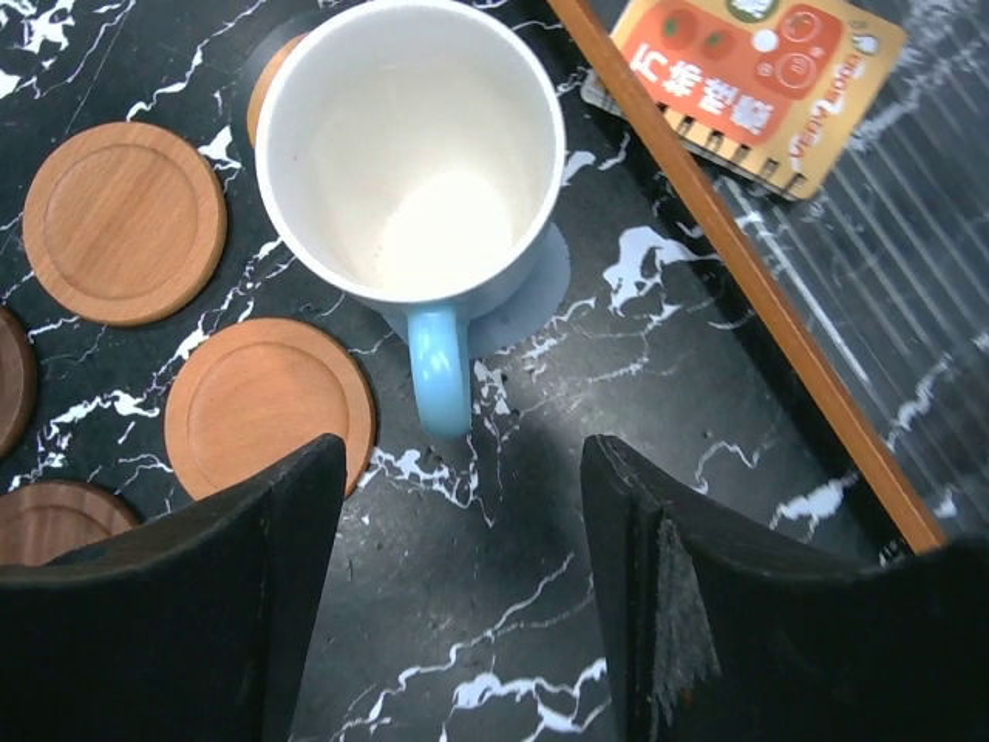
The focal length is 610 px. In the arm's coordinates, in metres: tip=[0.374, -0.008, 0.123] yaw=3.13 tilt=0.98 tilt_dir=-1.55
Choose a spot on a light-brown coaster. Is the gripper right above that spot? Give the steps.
Light-brown coaster: pixel (50, 518)
Spot straight below the gripper: (482, 442)
Offset right in the picture ~ -0.185 m
Offset up in the picture ~ -0.032 m
Picture right, in the arm's axes = (cos(yaw), sin(yaw)) = (cos(3.13), sin(3.13)) = (-1.000, 0.012)
Picture up, in the arm's axes = (-sin(yaw), cos(yaw)) = (-0.012, -1.000)
Move = offset right * picture right + offset up * picture up = -0.185 * (-1.000, 0.012) + (-0.032) * (-0.012, -1.000) = (0.185, 0.030) m
Goal = tip + move = (0.374, -0.008) + (0.185, 0.030) = (0.559, 0.022) m
Length of the move = sqrt(0.185**2 + 0.030**2) = 0.187 m
Lined up (within 0.02 m)? 0.187 >= 0.02, so no
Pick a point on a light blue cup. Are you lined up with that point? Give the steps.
Light blue cup: pixel (410, 153)
Spot straight below the gripper: (482, 442)
Offset right in the picture ~ -0.020 m
Offset up in the picture ~ 0.094 m
Picture right, in the arm's axes = (cos(yaw), sin(yaw)) = (cos(3.13), sin(3.13)) = (-1.000, 0.012)
Picture up, in the arm's axes = (-sin(yaw), cos(yaw)) = (-0.012, -1.000)
Move = offset right * picture right + offset up * picture up = -0.020 * (-1.000, 0.012) + 0.094 * (-0.012, -1.000) = (0.019, -0.094) m
Goal = tip + move = (0.374, -0.008) + (0.019, -0.094) = (0.393, -0.102) m
Length of the move = sqrt(0.019**2 + (-0.094)**2) = 0.096 m
Lined up (within 0.02 m)? 0.096 >= 0.02, so no
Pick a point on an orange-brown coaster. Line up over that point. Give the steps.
Orange-brown coaster: pixel (125, 209)
Spot straight below the gripper: (482, 442)
Offset right in the picture ~ -0.155 m
Offset up in the picture ~ 0.102 m
Picture right, in the arm's axes = (cos(yaw), sin(yaw)) = (cos(3.13), sin(3.13)) = (-1.000, 0.012)
Picture up, in the arm's axes = (-sin(yaw), cos(yaw)) = (-0.012, -1.000)
Move = offset right * picture right + offset up * picture up = -0.155 * (-1.000, 0.012) + 0.102 * (-0.012, -1.000) = (0.154, -0.104) m
Goal = tip + move = (0.374, -0.008) + (0.154, -0.104) = (0.528, -0.112) m
Length of the move = sqrt(0.154**2 + (-0.104)**2) = 0.186 m
Lined up already (within 0.02 m)? 0.186 >= 0.02, so no
